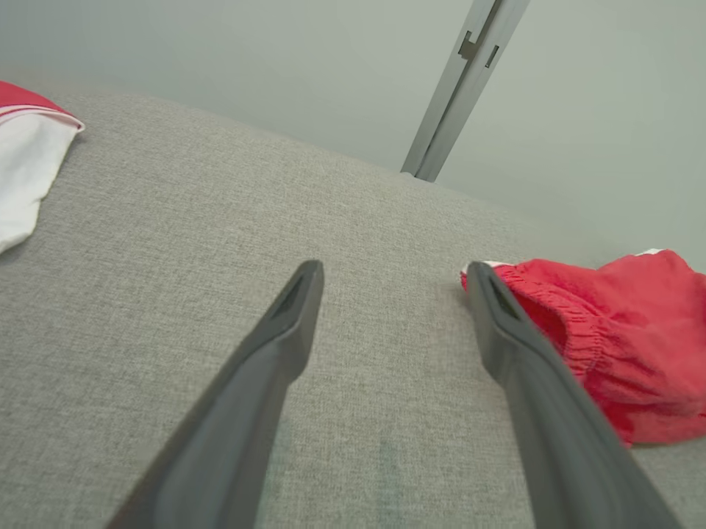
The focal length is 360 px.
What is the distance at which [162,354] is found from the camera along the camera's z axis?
0.158 metres

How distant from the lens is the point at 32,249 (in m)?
0.175

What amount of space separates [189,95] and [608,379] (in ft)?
2.198

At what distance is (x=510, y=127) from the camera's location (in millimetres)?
634

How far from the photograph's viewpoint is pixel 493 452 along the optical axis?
0.168 meters

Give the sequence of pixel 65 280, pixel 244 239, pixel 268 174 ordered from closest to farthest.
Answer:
pixel 65 280, pixel 244 239, pixel 268 174

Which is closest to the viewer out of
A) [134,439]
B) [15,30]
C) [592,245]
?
[134,439]

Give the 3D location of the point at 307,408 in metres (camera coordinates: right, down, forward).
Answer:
(-0.020, 0.063, 0.159)

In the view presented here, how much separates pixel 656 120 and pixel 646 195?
0.183 m

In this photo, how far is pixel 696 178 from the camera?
0.703m

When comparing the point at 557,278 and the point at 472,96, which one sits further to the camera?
the point at 472,96

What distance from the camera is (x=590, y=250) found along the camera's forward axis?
0.387 meters

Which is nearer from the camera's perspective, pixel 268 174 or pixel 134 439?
pixel 134 439

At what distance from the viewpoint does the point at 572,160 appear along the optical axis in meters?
0.676

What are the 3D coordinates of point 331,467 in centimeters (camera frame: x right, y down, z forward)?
(-0.8, 8.2, 14.5)

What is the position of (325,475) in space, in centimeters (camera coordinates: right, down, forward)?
(-1.1, 8.3, 14.3)

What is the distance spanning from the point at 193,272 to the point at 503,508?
18.5cm

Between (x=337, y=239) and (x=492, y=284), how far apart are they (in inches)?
6.47

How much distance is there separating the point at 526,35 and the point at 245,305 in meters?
0.622

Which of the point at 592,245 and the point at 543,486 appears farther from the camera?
the point at 592,245

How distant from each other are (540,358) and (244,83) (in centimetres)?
63.7

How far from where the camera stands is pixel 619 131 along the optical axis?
638 mm

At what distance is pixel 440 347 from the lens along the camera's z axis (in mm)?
203
